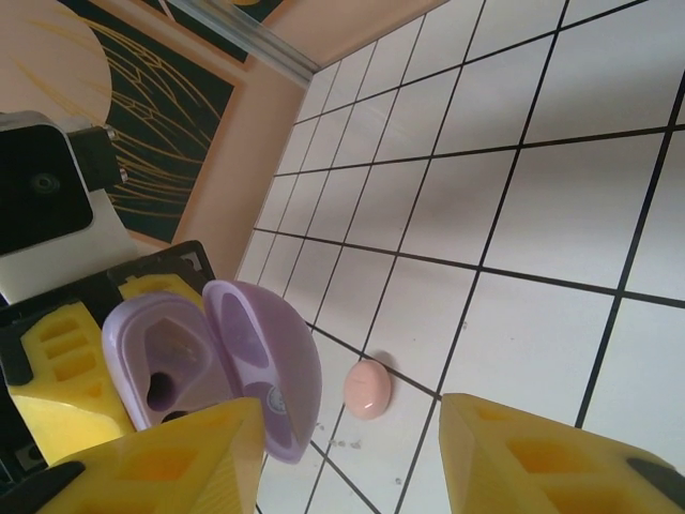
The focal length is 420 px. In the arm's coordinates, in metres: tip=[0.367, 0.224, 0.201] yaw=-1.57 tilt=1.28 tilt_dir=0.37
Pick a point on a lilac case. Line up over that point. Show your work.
Lilac case: pixel (177, 359)
Going straight down, the gripper lands at: (678, 494)
Error right in the image ≈ -0.031 m
Error up in the image ≈ 0.016 m
Image right, in the arm's axes = (cos(yaw), sin(yaw)) = (cos(-1.57), sin(-1.57)) = (0.001, -1.000)
Image up, in the arm's axes = (-sin(yaw), cos(yaw)) = (1.000, 0.001)
Move = error right * image right + error up * image up = -0.031 * (0.001, -1.000) + 0.016 * (1.000, 0.001) = (0.016, 0.031) m
Goal = tip + move = (0.367, 0.224) + (0.016, 0.031) = (0.383, 0.255) m
Distance to move = sqrt(0.016^2 + 0.031^2) = 0.035 m
Lined up already (within 0.02 m)? 0.035 >= 0.02, so no
